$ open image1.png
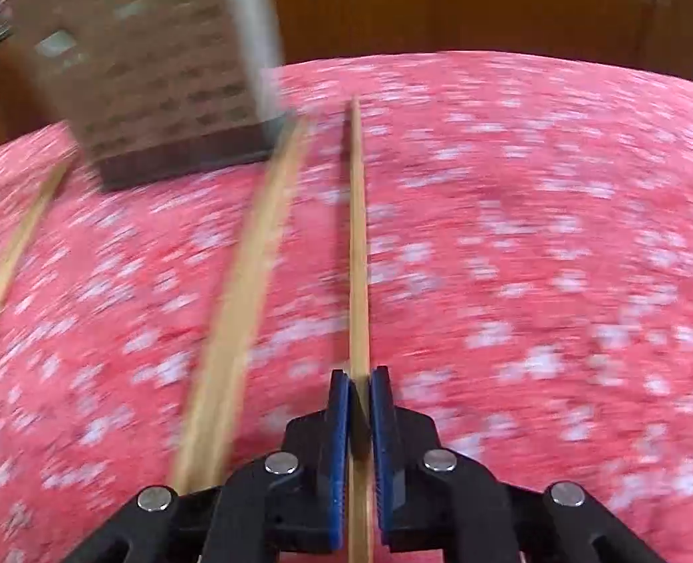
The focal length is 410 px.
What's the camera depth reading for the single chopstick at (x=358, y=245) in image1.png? That's 6.3 inches.
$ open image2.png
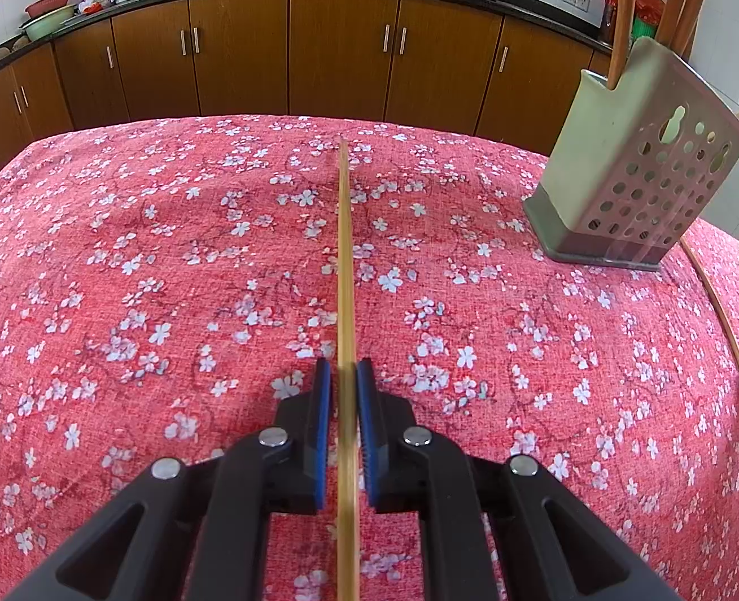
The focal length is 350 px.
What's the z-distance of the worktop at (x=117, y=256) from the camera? About 5.7 inches from the camera.
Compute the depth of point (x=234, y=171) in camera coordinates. The camera is 7.7 inches from point (x=234, y=171).
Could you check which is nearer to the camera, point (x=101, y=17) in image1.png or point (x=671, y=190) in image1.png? Point (x=101, y=17) in image1.png, I think.
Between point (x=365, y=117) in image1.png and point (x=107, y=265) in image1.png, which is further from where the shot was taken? Probably point (x=365, y=117) in image1.png.
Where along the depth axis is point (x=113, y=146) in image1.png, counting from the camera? Looks like 7.9 inches.
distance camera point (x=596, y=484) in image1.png Maybe 3.8 inches.
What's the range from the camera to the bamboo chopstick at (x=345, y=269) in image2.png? I'd estimate 5.8 inches.
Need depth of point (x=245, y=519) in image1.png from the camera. Depth: 2.4 inches.
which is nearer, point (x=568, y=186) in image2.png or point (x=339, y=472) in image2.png Closer: point (x=339, y=472) in image2.png
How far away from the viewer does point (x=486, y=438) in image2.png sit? Roughly 4.7 inches from the viewpoint.
